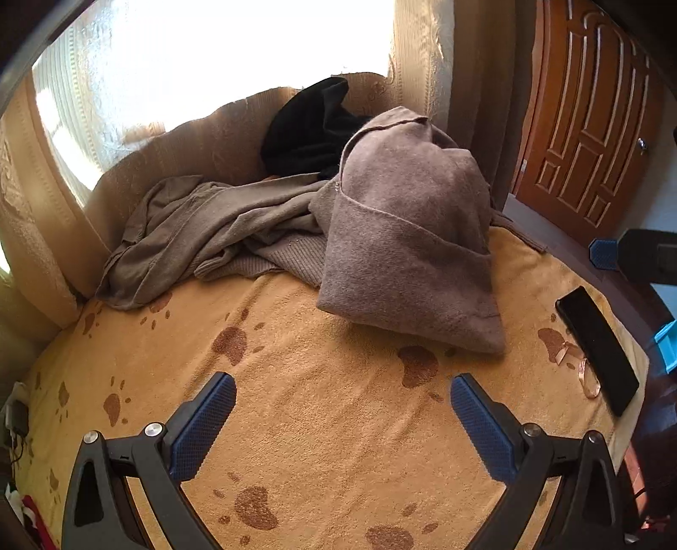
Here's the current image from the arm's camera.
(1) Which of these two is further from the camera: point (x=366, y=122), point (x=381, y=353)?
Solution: point (x=366, y=122)
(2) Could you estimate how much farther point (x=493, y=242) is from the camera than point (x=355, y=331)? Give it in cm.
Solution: 4.3
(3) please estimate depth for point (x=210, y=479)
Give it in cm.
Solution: 16.2
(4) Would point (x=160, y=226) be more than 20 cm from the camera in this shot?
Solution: yes
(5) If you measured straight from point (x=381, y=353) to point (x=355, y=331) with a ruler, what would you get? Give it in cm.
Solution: 3.2
